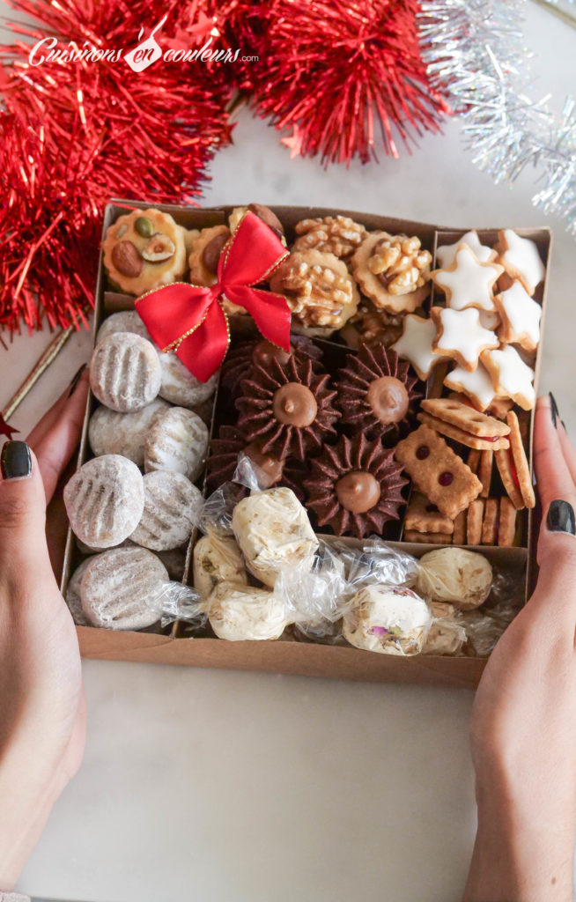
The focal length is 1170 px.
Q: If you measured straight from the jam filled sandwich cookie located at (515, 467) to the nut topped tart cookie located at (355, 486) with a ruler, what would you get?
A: 8.0 centimeters
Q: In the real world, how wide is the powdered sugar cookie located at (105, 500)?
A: 3.9 centimeters
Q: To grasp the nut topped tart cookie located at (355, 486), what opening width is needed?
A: 4.9 centimeters
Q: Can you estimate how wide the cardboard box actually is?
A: 23.0 centimeters
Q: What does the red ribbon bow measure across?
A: 7.9 centimeters
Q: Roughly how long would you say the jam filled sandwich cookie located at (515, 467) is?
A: 4.7 centimeters
